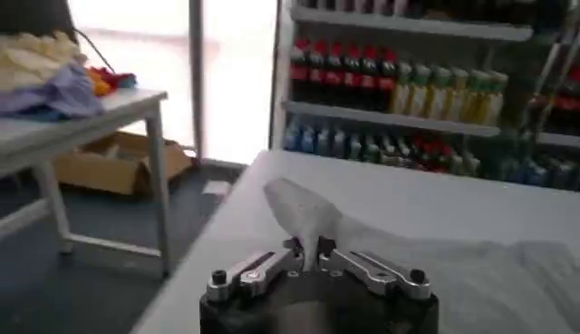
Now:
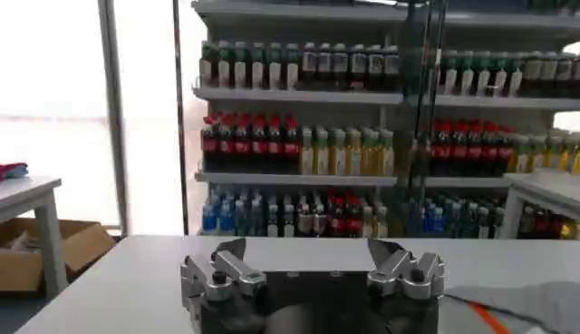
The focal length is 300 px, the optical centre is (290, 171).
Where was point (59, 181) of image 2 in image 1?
[165, 94]
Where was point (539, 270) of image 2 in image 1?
out of view
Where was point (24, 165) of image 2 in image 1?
[133, 76]
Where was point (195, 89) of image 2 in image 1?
[290, 8]
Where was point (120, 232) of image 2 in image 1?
[194, 154]
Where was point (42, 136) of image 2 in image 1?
[128, 53]
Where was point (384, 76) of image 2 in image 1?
[514, 5]
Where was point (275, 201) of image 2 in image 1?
[357, 140]
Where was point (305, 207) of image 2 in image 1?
[389, 149]
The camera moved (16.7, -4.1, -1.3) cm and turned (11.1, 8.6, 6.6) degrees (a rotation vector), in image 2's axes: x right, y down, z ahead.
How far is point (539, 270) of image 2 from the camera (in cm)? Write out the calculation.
In image 1: out of view, so can't triangulate
Depth ~ 48.5 cm
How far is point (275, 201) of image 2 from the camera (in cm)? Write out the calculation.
In image 1: (357, 140)
Lens distortion: small
Corrected for the turn = (357, 140) rotated by (-11.1, -8.6, -6.6) degrees = (310, 194)
Parallax in x = 310 - 275 = 35 px
Pixels from centre = 310 - 290 = 20 px
Depth = (focal length * move right - pixels from centre * move ahead) / parallax = (300 * 16.7 - 20 * (-1.3)) / 35 = (5010 - (-26)) / 35 = 5036 / 35 = 143.9 cm
